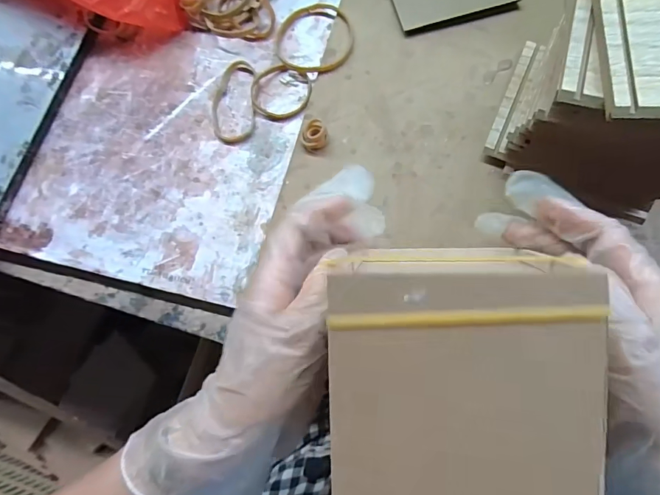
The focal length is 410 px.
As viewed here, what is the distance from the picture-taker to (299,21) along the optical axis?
36.4 centimetres

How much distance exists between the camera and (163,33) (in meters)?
0.385

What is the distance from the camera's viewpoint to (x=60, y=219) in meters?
0.347

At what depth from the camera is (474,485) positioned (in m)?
0.170

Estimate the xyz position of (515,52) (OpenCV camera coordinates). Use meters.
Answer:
(0.157, -0.165, 0.332)

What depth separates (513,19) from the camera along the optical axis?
338mm

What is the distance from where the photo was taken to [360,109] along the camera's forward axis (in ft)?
1.098

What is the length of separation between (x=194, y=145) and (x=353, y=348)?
250 mm

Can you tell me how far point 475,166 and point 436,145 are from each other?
35 mm

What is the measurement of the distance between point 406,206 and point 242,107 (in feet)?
0.538

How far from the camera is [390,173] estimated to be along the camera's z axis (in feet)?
1.043

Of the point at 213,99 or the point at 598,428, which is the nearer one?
the point at 598,428

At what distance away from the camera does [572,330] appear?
0.158 m

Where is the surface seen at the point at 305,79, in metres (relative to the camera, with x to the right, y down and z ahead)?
(-0.019, -0.143, 0.349)

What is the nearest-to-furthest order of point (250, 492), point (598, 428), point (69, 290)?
point (598, 428) < point (250, 492) < point (69, 290)

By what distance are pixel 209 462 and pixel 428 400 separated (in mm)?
108

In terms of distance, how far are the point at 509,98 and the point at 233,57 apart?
0.771 ft

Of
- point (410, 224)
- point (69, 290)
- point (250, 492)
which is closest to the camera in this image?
point (250, 492)

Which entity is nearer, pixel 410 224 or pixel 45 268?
pixel 410 224

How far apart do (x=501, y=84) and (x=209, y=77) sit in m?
0.248

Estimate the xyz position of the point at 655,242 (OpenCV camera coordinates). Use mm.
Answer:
(240, -4, 281)

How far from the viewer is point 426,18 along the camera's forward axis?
1.130ft

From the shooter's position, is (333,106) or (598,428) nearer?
(598,428)
